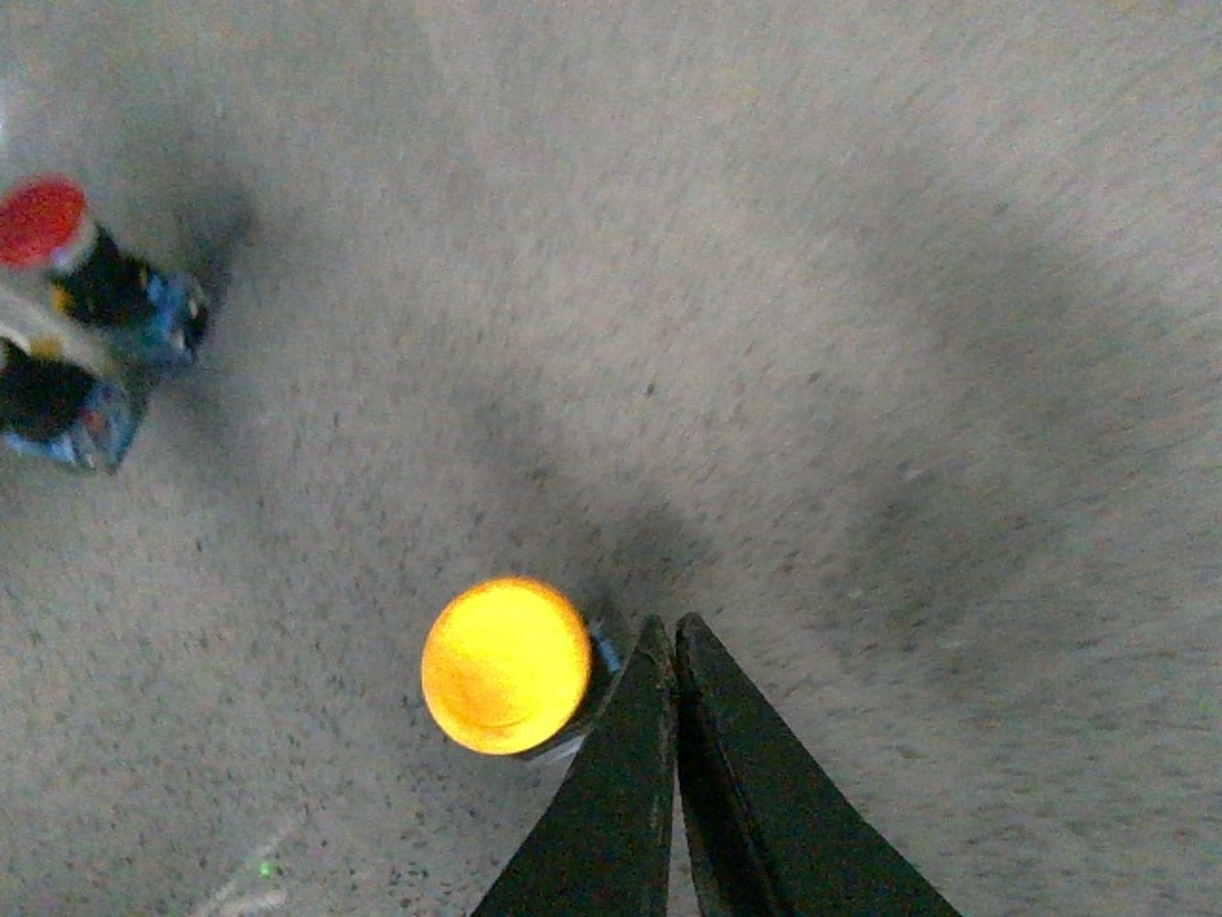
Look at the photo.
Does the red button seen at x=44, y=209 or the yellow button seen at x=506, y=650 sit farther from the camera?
the red button

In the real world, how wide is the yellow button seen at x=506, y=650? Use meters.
0.037 m

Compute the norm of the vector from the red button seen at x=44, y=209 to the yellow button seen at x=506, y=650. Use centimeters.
24.3 cm

